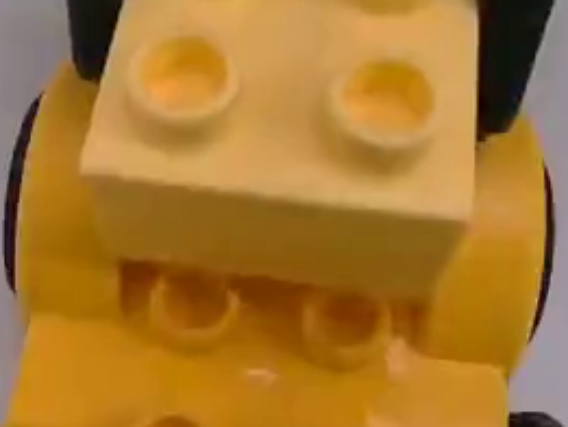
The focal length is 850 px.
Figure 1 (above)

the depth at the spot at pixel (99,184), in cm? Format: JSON {"answer_cm": 7.3}
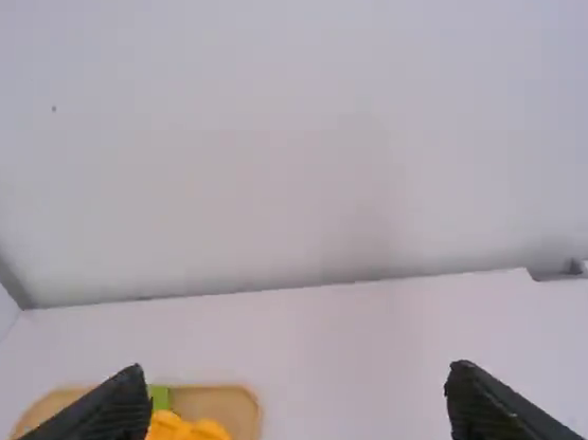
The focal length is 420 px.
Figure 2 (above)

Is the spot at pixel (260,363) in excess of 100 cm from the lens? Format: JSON {"answer": false}
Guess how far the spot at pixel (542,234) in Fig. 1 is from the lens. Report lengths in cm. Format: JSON {"answer_cm": 8.8}
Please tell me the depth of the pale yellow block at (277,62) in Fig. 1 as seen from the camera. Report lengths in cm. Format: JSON {"answer_cm": 7.6}
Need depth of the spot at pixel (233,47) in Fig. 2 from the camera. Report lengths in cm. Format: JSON {"answer_cm": 42.3}
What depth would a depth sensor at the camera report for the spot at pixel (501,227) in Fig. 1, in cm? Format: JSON {"answer_cm": 8.7}
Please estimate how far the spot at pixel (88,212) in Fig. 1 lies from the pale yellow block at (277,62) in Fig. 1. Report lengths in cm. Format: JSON {"answer_cm": 2.5}
